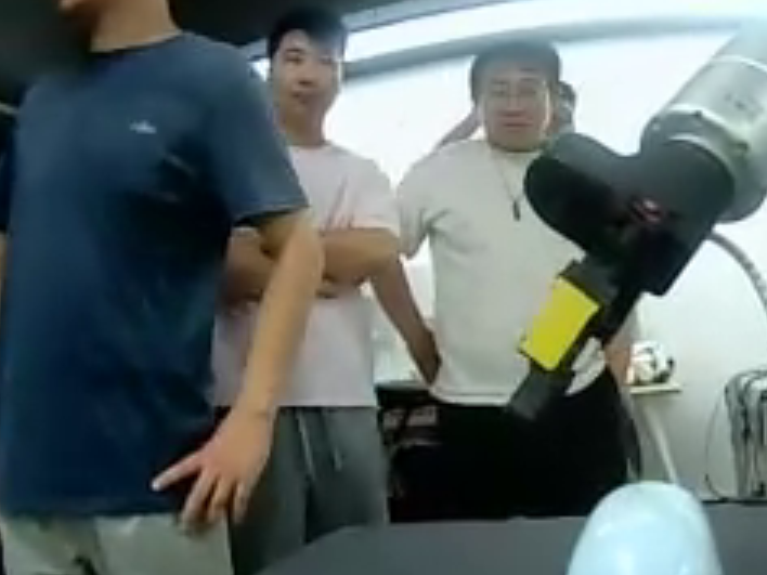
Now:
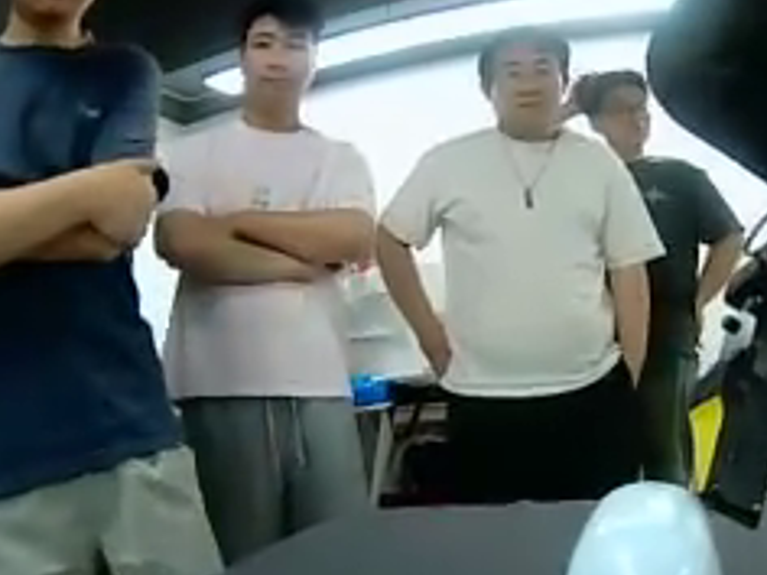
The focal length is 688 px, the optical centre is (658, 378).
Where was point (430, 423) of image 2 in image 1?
[419, 428]
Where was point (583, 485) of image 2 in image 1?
[575, 490]
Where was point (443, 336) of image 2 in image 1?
[433, 343]
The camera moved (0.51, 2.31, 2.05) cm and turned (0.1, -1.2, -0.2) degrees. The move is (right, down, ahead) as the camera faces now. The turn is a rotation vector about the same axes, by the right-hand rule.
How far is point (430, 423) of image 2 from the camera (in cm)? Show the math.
Match in image 1: (419, 428)
Lens distortion: too large to triangulate
Depth by eye ≈ 284.8 cm
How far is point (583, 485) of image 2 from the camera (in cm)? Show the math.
Match in image 1: (575, 490)
Lens distortion: small
Corrected for the turn = (575, 490) rotated by (-0.1, 1.2, 0.2) degrees = (589, 491)
Shift in x = 589 - 583 = 6 px, too small to triangulate
Depth by eye ≈ 157.0 cm
